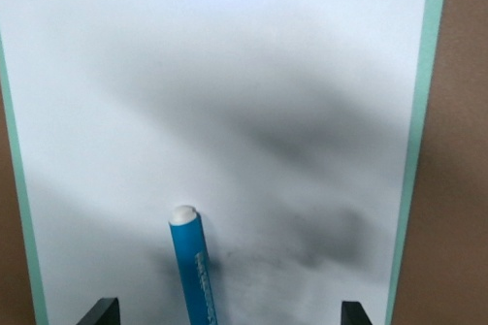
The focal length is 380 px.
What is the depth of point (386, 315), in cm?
21.3
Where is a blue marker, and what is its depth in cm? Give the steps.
Pixel: (185, 224)
Edges: (187, 308), (212, 303)
Apparent span = √((212 - 187)² + (308 - 303)²) = 25 px
Physical span ≈ 1.4 cm
Distance = focal length · physical span / apparent span = 380 · 1.4 / 25 = 21.3 cm
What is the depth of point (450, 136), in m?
0.183
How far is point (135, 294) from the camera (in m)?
0.230
